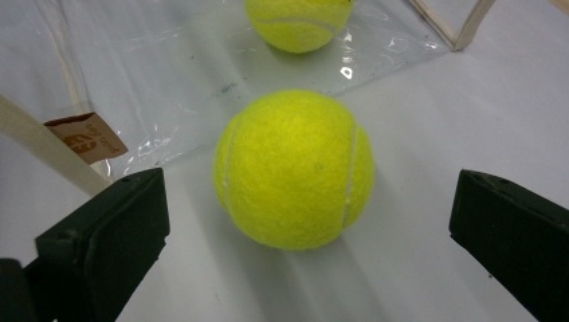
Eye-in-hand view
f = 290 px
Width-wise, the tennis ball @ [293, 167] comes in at 5.9 centimetres.
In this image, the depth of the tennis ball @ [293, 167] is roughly 9.4 centimetres.
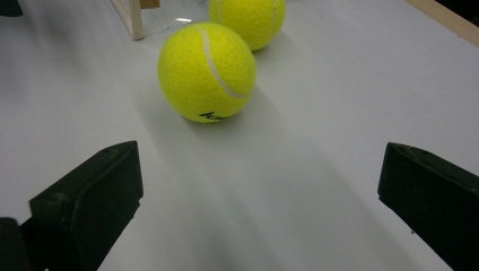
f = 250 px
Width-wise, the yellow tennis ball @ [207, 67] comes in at 6.0 centimetres.
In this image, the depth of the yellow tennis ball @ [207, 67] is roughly 14.0 centimetres.
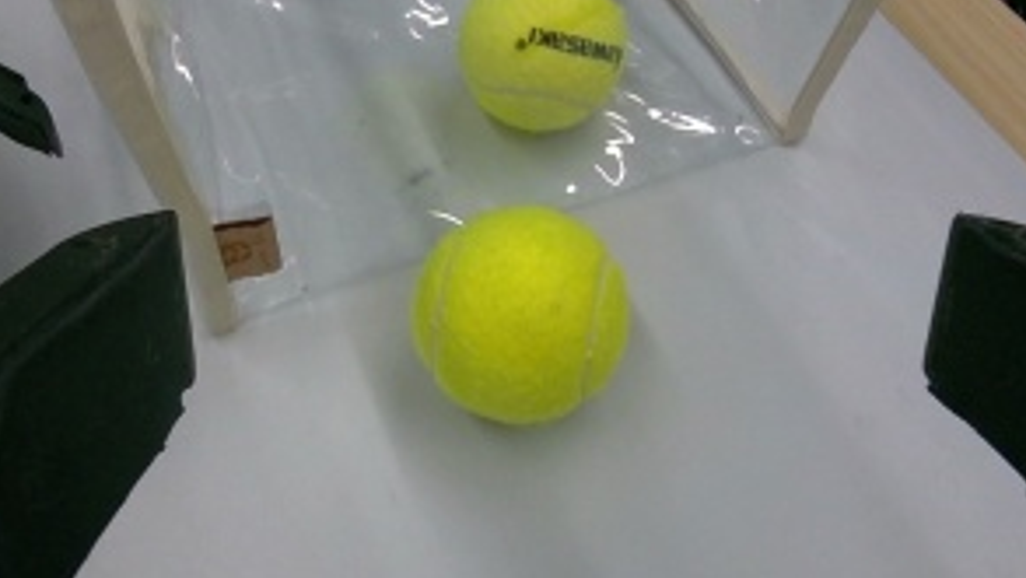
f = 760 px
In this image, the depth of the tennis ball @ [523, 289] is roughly 20.8 centimetres.
